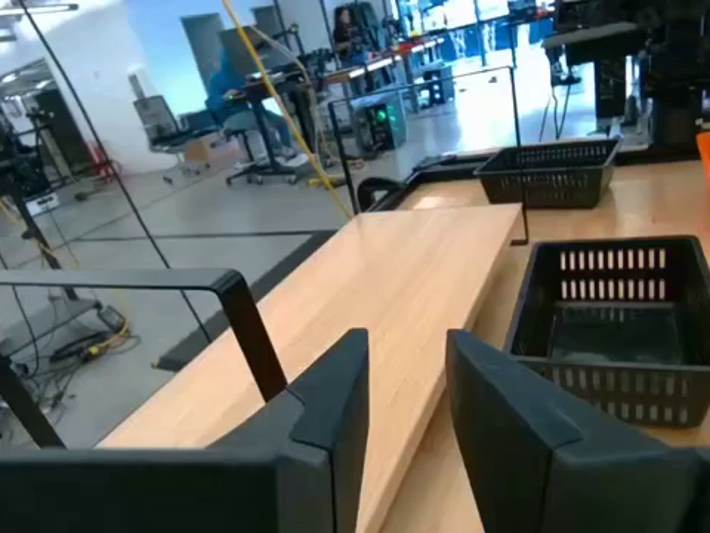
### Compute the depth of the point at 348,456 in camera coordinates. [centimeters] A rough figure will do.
Its depth is about 7 cm.

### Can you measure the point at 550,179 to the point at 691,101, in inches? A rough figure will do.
Looks like 9 in.

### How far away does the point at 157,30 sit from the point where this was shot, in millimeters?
Estimated at 4681 mm.

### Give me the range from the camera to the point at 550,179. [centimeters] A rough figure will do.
Somewhere near 58 cm.

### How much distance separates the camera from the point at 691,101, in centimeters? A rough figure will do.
Maybe 60 cm.

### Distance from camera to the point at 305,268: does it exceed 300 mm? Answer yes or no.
Yes

